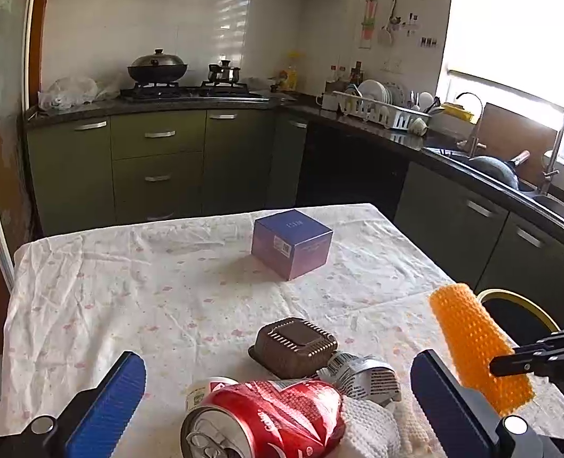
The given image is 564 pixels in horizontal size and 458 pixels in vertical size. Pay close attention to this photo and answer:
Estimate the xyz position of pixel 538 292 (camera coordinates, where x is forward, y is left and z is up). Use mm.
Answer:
(725, -747, -159)

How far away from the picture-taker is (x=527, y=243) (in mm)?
751

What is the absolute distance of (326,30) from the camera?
1921mm

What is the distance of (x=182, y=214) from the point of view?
1712 mm

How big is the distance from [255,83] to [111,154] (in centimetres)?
104.4

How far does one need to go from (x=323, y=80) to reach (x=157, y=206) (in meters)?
1.324

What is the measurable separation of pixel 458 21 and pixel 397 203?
1156 mm

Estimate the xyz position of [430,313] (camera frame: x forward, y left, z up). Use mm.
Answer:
(402, -202, -109)

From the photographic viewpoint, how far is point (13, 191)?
3.045ft

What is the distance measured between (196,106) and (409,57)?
3.857 feet

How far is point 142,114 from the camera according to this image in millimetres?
1365

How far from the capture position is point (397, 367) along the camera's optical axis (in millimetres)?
311

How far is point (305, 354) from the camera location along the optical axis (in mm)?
258

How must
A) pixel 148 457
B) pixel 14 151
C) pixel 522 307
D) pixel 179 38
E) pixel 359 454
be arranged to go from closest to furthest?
pixel 359 454 → pixel 148 457 → pixel 522 307 → pixel 14 151 → pixel 179 38

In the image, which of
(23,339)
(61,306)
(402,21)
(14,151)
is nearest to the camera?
(23,339)

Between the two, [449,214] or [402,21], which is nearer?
[449,214]

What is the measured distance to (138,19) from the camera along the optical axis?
153.0 cm

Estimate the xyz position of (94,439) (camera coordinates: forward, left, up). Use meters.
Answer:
(0.063, 0.050, -0.054)

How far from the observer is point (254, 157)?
1.783 m

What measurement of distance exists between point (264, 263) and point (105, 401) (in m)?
0.378

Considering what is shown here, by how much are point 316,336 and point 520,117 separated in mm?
1493

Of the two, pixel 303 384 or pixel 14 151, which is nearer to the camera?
pixel 303 384

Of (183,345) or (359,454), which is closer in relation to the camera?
(359,454)
